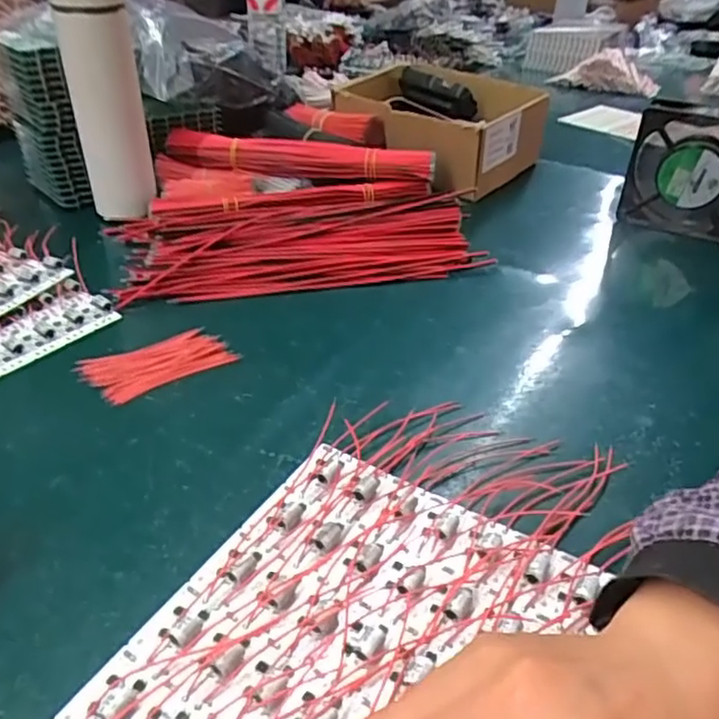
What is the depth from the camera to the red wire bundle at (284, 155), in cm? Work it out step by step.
Edges: (166, 146), (433, 170)
Physical span across the line of sight ≈ 29.7 cm
Span in pixels = √((433 - 166)² + (170 - 146)²) = 268 px
Focal length ≈ 630 px
Distance = focal length × physical span / span in pixels = 630 × 29.7 / 268 = 69.8 cm
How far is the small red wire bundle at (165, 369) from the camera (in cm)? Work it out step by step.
Edges: (90, 385), (228, 347)
Physical span across the line of sight ≈ 10.7 cm
Span in pixels = √((228 - 90)² + (385 - 347)²) = 143 px
Distance = focal length × physical span / span in pixels = 630 × 10.7 / 143 = 47.1 cm
